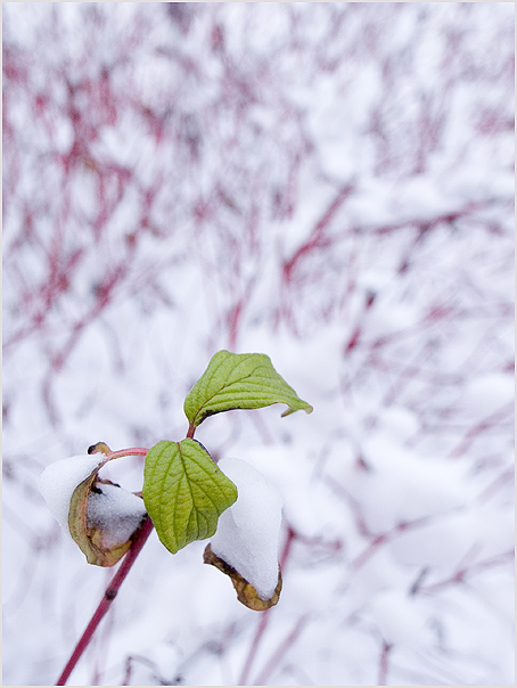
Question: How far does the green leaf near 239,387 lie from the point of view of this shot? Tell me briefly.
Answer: The depth is 20.8cm.

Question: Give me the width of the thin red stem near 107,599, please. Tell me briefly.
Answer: Roughly 0.4cm.

